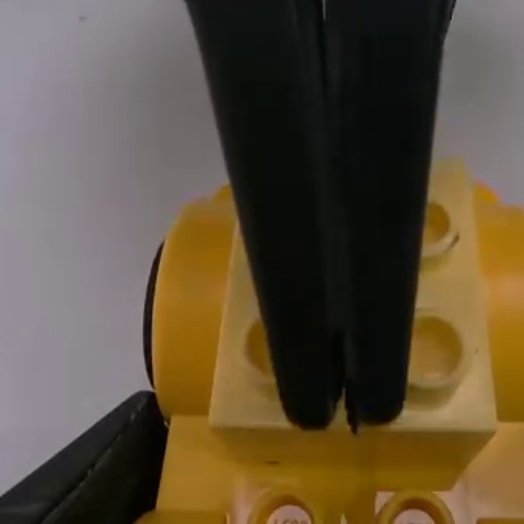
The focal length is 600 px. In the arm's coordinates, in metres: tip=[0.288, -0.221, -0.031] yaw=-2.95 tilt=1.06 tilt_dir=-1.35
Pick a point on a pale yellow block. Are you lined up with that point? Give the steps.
Pale yellow block: pixel (452, 412)
Going straight down, the gripper lands at: (345, 427)
Error right in the image ≈ 0.014 m
Error up in the image ≈ -0.006 m, after correcting for the viewing angle (in raw pixels, the point is above the landing spot)
Image right, in the arm's axes = (cos(yaw), sin(yaw)) = (cos(-2.95), sin(-2.95)) = (-0.982, -0.190)
Image up, in the arm's axes = (-sin(yaw), cos(yaw)) = (0.190, -0.982)
Move = error right × image right + error up × image up = 0.014 × (-0.982, -0.190) + (-0.006) × (0.190, -0.982) = (-0.015, 0.003) m
Target = tip + move = (0.288, -0.221) + (-0.015, 0.003) = (0.273, -0.218) m
Distance to move = √((-0.015)² + 0.003²) = 0.015 m
Lined up (within 0.02 m)? 0.015 < 0.02, so yes
